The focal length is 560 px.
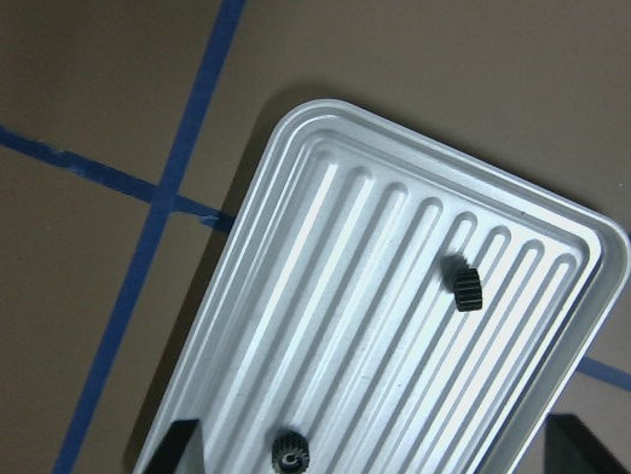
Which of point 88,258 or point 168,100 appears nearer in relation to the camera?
point 168,100

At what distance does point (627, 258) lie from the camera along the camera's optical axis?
289mm

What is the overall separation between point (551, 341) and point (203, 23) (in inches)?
9.76

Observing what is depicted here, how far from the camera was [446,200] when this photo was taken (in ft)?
0.943

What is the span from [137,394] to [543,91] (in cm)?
26.7

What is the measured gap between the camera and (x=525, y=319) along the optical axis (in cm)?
30.9

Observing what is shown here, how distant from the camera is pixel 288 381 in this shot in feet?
1.031

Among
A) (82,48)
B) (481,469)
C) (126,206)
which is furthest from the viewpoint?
(481,469)

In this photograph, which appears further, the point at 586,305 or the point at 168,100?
the point at 586,305

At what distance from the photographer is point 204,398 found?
1.032ft

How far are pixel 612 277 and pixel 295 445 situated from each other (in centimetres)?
19.5

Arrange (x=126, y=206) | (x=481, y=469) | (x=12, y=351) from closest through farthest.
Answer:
(x=126, y=206)
(x=12, y=351)
(x=481, y=469)

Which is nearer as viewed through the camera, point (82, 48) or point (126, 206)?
point (82, 48)

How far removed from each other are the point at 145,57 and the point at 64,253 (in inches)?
4.22

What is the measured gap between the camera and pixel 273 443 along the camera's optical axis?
0.324 meters

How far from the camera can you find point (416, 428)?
32.7 cm

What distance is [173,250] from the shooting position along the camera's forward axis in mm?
291

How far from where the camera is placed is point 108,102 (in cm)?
26.9

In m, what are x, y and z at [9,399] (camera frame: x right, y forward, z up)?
(-0.167, 0.312, -0.089)

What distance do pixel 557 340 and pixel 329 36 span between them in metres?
0.206

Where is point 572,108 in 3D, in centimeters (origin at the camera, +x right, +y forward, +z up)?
(12.9, 27.8, 6.5)

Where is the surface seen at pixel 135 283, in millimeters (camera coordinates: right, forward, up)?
(-93, 296, -24)
